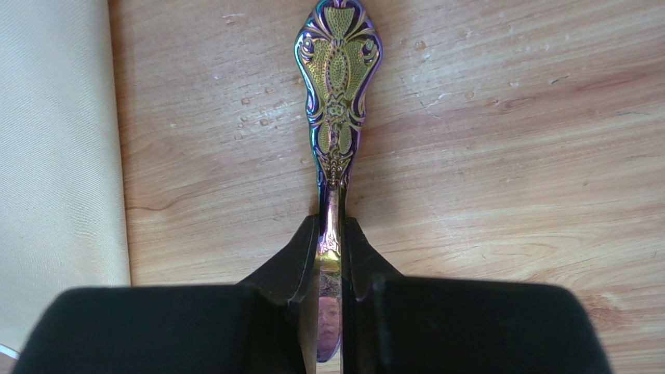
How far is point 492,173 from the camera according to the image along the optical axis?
5.10 inches

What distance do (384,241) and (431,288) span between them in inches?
4.94

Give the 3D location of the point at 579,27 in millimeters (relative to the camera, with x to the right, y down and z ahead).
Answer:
(73, -46, 97)

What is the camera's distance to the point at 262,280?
0.08m

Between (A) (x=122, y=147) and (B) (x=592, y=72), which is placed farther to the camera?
(A) (x=122, y=147)

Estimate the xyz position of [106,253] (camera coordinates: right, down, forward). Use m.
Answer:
(-0.117, 0.036, 0.175)

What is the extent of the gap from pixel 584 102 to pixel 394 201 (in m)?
0.07

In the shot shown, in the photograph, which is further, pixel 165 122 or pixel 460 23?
pixel 165 122

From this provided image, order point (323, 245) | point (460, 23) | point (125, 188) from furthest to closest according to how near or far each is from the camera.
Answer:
point (125, 188) > point (323, 245) > point (460, 23)

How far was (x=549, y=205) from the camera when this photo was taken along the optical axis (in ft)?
0.45

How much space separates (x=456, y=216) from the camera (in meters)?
0.14

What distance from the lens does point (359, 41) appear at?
0.326 feet

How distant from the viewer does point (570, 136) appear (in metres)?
0.12

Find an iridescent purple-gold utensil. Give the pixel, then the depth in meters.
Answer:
(337, 94), 0.107 meters

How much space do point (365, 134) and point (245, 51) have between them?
0.162 ft

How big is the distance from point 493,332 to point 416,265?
0.14 meters

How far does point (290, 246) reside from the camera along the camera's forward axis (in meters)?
0.11

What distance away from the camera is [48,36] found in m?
0.11
